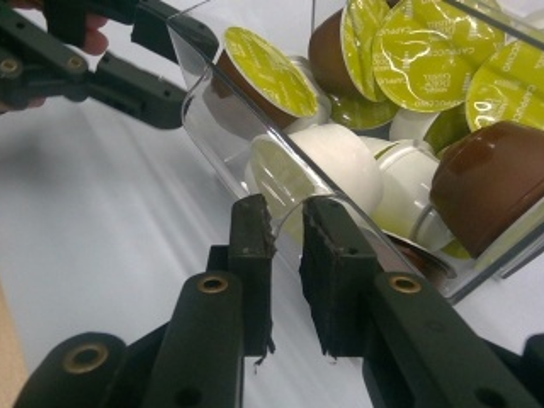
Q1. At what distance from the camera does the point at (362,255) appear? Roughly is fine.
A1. 7 centimetres

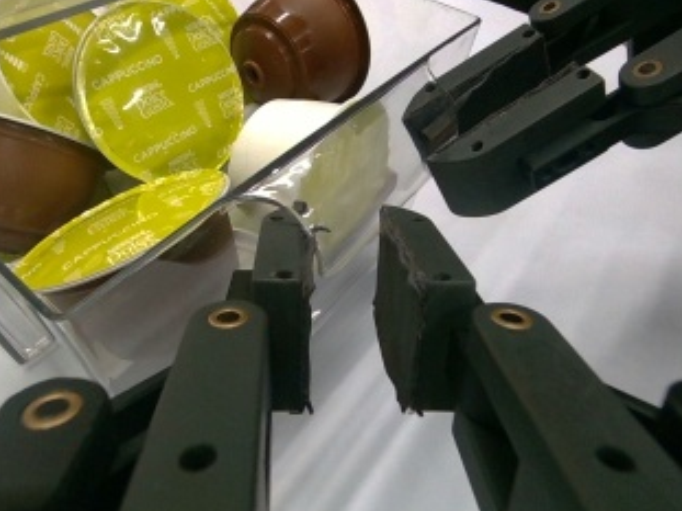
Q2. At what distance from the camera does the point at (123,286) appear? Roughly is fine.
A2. 7 centimetres

